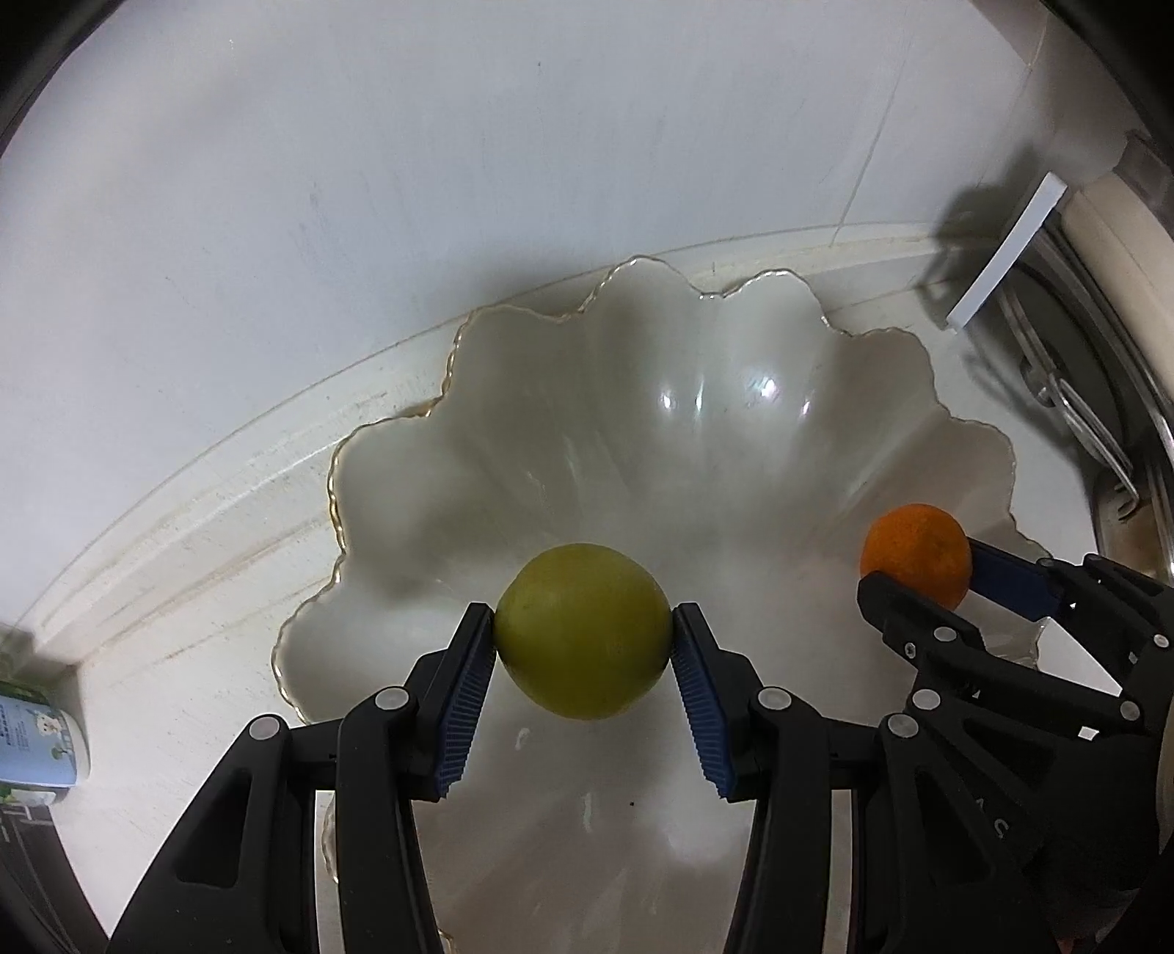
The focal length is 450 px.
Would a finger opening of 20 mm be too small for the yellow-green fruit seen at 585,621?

Yep

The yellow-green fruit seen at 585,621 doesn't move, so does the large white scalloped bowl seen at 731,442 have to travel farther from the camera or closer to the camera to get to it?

closer

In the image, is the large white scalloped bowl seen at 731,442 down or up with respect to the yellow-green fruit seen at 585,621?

up

